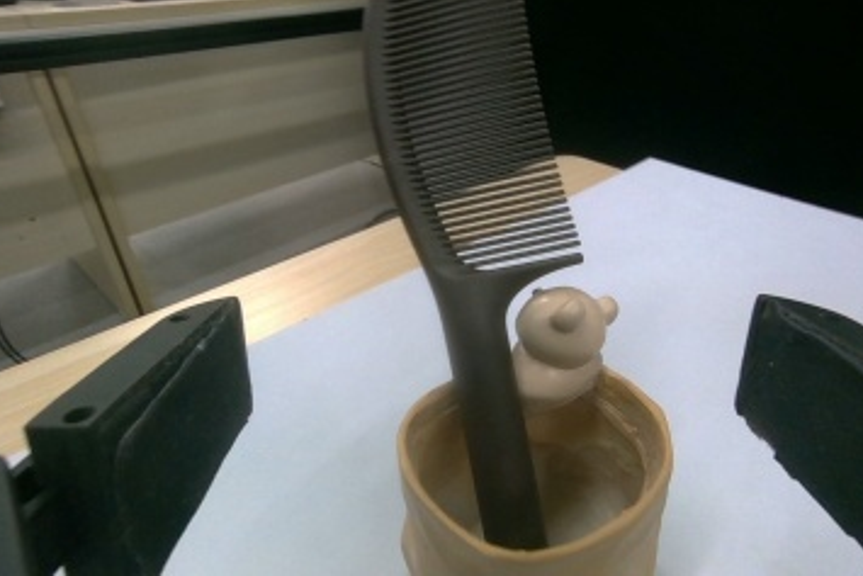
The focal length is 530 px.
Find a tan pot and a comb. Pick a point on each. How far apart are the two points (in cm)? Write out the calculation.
Tan pot: at (599, 438), depth ≈ 17.5 cm
Comb: at (465, 144), depth ≈ 15.2 cm
Gap across the image ≈ 10.2 cm
Depth gap = 17.5 - 15.2 = 2.3 cm
Total distance = √(gap across the image² + depth gap²) = √(10.2² + 2.3²) = 10.5 cm
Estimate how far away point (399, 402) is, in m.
0.257
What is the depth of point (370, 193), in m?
2.016
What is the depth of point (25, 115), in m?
1.015
